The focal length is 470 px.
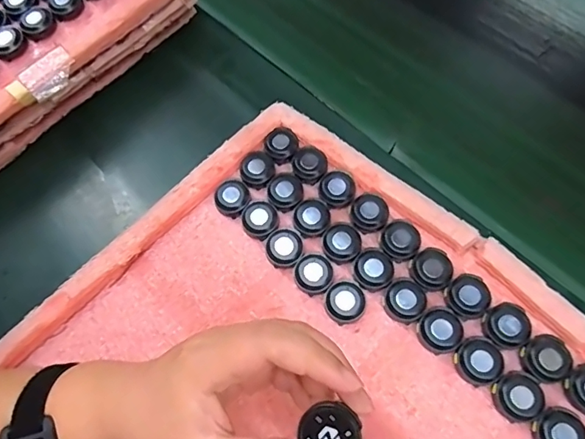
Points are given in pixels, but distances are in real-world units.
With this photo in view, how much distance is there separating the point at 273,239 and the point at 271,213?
0.84 inches

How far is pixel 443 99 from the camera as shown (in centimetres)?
46.4

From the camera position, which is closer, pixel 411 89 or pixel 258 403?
pixel 258 403

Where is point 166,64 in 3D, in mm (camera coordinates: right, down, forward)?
(-127, -155, 466)

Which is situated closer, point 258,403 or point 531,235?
point 258,403

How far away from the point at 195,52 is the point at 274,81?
0.284 feet

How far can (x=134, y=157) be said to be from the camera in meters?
0.46

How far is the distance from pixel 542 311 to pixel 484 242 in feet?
0.19

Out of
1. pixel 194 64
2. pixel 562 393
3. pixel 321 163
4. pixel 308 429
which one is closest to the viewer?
pixel 308 429

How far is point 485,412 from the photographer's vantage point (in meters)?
0.32

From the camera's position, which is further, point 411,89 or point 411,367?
point 411,89

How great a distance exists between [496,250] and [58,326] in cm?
33.1

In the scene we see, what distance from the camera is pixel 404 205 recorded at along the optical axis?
1.213 feet

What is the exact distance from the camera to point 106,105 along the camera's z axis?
1.498 ft

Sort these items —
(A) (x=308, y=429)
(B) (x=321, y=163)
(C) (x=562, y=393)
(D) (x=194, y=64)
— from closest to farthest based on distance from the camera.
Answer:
(A) (x=308, y=429), (C) (x=562, y=393), (B) (x=321, y=163), (D) (x=194, y=64)

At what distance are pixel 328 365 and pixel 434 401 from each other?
157mm

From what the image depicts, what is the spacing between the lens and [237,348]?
8.22 inches

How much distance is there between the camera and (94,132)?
451mm

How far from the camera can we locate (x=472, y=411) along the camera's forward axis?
321mm

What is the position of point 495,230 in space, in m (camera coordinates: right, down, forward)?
(0.174, 0.010, 0.419)

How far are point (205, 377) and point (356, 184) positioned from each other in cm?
21.7

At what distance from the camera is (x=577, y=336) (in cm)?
32.9

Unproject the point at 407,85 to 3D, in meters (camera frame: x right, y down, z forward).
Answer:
(0.114, -0.133, 0.476)
